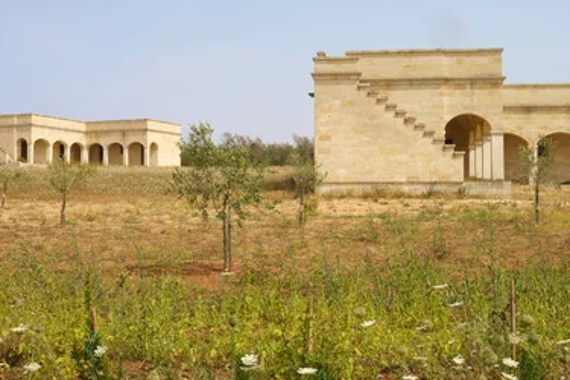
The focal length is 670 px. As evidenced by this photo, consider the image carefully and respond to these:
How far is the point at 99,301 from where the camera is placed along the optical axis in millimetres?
8563

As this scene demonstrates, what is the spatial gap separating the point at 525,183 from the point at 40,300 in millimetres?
29620

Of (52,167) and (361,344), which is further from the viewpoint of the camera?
(52,167)

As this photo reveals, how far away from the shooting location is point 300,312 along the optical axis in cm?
787

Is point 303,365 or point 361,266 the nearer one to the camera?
point 303,365

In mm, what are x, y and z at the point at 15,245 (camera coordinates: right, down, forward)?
(-6313, 1291, 16000)

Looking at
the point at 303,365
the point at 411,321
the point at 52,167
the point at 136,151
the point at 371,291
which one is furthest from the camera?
the point at 136,151

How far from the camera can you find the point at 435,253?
1286 cm

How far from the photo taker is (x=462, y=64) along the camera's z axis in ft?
98.9

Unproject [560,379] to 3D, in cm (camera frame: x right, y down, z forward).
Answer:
(237, 163, 582)

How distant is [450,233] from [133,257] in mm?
7302

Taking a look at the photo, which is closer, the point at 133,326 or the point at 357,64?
the point at 133,326

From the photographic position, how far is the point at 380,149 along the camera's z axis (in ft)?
90.3

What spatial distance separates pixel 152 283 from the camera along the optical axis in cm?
959

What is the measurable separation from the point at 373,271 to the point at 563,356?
178 inches

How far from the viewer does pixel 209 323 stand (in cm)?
782

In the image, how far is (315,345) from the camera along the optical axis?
5843mm

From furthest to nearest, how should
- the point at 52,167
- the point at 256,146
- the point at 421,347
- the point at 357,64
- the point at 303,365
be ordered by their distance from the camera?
the point at 256,146
the point at 357,64
the point at 52,167
the point at 421,347
the point at 303,365

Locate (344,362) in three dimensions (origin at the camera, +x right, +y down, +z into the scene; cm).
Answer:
(49, 142, 563)

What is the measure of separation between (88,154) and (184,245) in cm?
4383

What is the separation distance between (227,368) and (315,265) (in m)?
5.66

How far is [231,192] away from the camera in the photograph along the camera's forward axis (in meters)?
12.9

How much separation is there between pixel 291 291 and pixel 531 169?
502 inches
